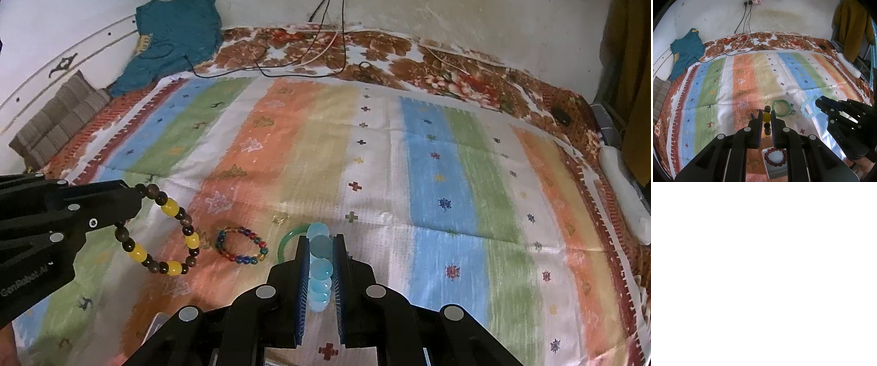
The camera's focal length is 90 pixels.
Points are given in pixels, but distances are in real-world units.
est. distance point <724, 38> to point <693, 90> ... 64.4 centimetres
farther from viewpoint point <724, 38> vs point <719, 113> ... point <724, 38>
point <734, 77> z distance from camera ... 41.3 centimetres
point <693, 90> z distance from camera ... 34.5 centimetres
point <806, 86> camera distance ... 40.4 centimetres
range to point <831, 129> ... 8.6 centimetres
point-to-point distance point <719, 113>–point <806, 86> ... 41.8 centimetres
